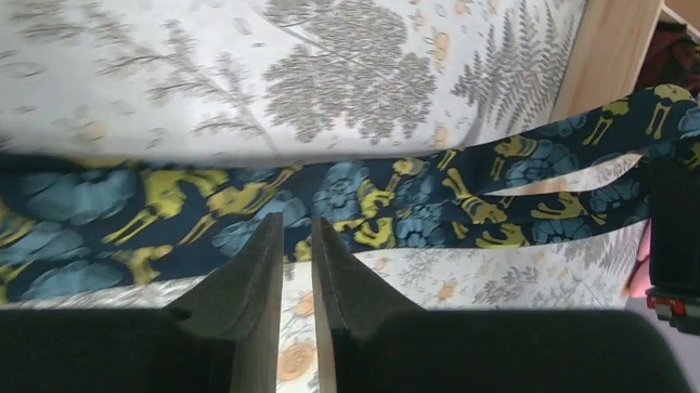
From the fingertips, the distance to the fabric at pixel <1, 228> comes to 10.4 cm.
